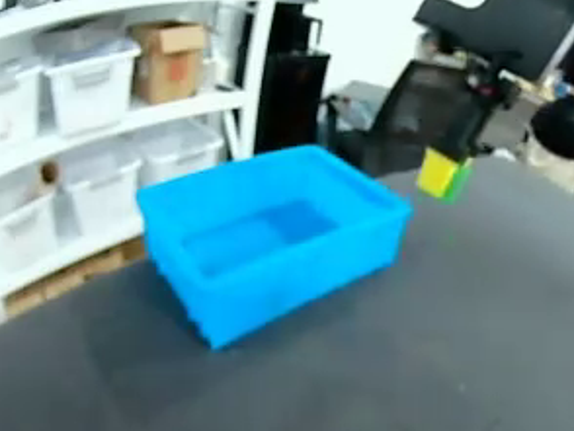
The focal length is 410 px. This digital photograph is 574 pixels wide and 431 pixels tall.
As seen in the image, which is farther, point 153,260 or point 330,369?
point 153,260

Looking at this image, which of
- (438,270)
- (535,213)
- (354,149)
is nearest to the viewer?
(438,270)

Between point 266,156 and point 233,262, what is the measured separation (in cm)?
12.6

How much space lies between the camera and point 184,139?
1.638 m

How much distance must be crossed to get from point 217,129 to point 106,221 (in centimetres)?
62.5

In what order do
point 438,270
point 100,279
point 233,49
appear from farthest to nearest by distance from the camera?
point 233,49 → point 438,270 → point 100,279

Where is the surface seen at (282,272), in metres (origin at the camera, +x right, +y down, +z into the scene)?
(-0.004, 0.045, 0.330)

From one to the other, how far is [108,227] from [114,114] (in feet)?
1.387

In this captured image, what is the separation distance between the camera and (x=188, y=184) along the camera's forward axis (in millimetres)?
422

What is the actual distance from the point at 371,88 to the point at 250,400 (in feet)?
7.217

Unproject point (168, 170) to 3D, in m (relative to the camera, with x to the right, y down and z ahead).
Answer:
(-0.450, -0.179, 1.503)

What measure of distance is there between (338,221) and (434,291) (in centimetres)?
14.4

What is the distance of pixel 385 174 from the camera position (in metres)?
1.412

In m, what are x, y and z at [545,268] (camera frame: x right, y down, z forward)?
(0.331, 0.060, 0.453)

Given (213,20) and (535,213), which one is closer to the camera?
(535,213)

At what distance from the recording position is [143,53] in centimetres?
133.4

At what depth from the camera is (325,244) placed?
0.339m

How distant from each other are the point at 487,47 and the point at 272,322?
0.908 feet

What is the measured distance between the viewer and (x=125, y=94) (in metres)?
1.212

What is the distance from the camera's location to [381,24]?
2310 mm

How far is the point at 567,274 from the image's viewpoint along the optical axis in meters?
0.445

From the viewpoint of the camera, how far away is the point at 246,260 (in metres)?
0.420

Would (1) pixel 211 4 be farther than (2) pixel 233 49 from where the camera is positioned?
No
